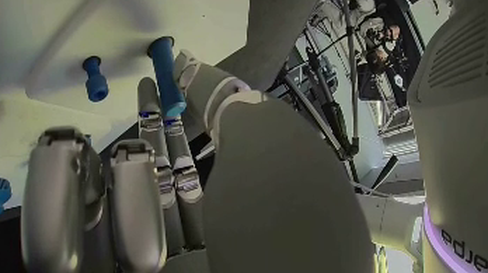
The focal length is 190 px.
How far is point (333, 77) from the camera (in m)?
1.41
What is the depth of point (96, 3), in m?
0.07
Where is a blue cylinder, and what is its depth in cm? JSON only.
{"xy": [97, 88], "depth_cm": 9.6}
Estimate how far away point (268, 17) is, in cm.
20.4
